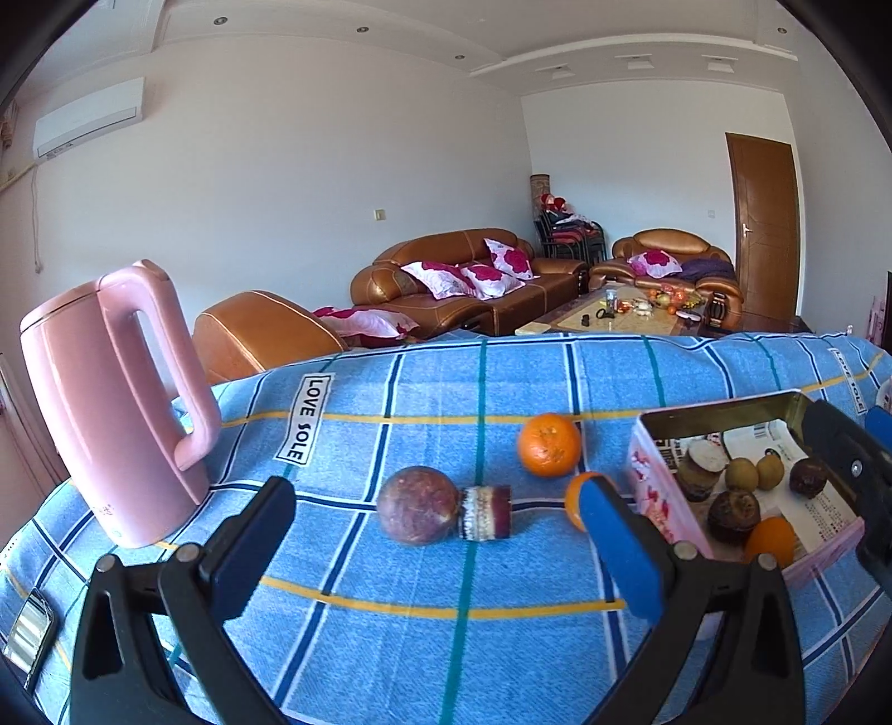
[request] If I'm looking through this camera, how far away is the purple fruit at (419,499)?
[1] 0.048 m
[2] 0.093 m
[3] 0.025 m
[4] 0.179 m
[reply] [4] 0.179 m
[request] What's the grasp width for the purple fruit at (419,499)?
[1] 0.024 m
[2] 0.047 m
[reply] [2] 0.047 m
